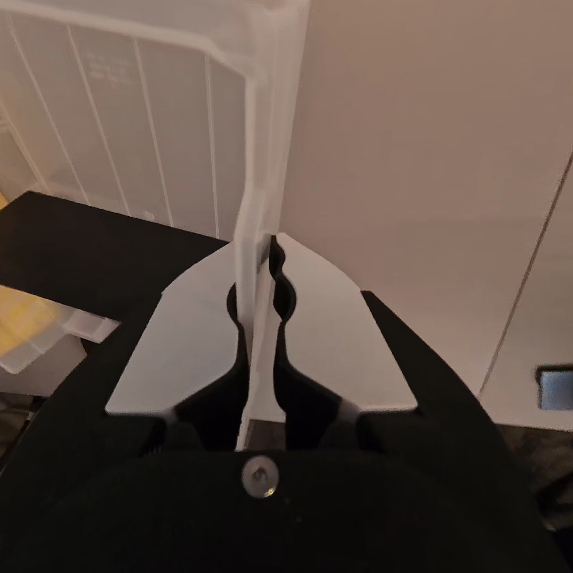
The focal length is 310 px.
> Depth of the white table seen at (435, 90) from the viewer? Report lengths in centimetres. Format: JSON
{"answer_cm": 17.9}
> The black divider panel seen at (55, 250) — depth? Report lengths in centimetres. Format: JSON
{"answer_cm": 17.9}
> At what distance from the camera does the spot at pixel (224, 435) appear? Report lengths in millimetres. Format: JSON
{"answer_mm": 191}
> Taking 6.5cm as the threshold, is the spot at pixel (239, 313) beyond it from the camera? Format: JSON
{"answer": true}
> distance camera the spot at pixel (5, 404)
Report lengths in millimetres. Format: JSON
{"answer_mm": 1465}
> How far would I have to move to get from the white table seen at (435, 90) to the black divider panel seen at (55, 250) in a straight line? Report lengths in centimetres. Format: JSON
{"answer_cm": 24.7}
